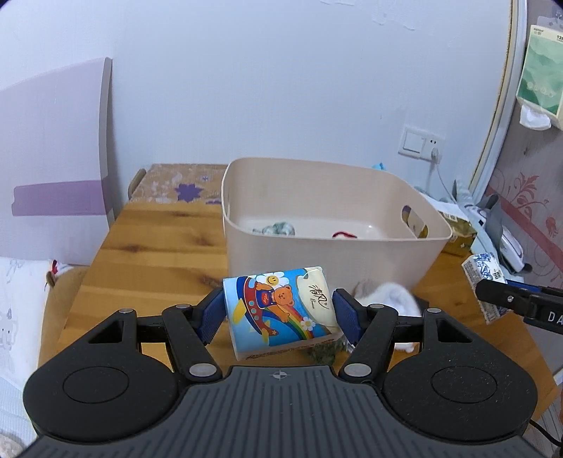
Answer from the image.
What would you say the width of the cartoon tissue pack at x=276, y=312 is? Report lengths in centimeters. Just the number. 5.7
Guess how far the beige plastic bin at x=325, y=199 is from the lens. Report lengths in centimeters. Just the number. 45.5
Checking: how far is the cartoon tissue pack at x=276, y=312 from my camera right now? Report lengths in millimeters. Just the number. 134
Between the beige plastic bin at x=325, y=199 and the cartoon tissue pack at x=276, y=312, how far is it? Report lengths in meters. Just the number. 0.346
